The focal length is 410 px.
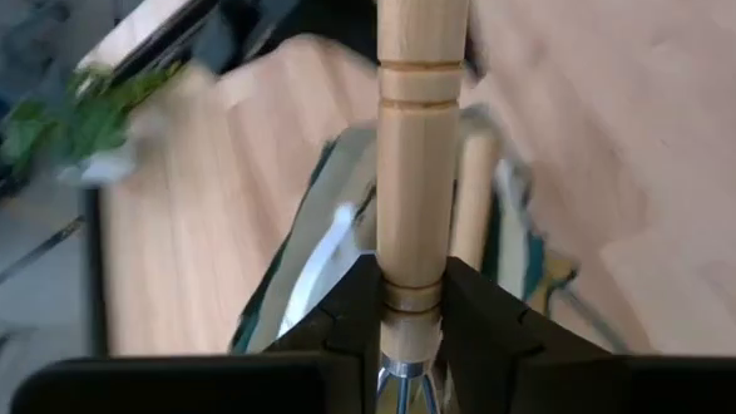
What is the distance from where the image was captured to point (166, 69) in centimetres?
54.8

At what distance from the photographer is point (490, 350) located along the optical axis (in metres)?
0.065

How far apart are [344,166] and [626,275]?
0.666 ft

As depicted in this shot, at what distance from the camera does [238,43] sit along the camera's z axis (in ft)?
0.616

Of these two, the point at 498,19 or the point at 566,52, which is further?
the point at 498,19

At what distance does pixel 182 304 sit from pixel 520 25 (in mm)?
440

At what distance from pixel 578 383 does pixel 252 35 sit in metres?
0.191

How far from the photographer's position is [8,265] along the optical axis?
240.9 centimetres

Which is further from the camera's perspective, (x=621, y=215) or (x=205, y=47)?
(x=621, y=215)

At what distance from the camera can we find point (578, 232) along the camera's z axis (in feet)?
0.940

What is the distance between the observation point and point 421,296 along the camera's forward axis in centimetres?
9.6

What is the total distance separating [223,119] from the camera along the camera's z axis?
491mm

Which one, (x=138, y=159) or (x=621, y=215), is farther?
(x=138, y=159)

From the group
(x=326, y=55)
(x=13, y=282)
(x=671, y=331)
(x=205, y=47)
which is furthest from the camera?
(x=13, y=282)

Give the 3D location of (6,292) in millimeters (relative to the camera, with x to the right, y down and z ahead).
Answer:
(-2067, 492, 2331)

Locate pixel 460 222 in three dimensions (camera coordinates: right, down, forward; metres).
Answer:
(0.047, 0.008, 0.205)

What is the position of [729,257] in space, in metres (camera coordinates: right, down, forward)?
(0.223, 0.031, 0.245)

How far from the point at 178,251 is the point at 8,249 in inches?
109.60

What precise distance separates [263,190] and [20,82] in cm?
301.8

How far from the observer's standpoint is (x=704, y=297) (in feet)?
0.806

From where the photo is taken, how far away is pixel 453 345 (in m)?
0.085

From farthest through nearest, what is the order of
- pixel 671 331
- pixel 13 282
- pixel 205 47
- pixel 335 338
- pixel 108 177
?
pixel 13 282, pixel 108 177, pixel 671 331, pixel 205 47, pixel 335 338

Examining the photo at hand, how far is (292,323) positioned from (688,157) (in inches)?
10.88
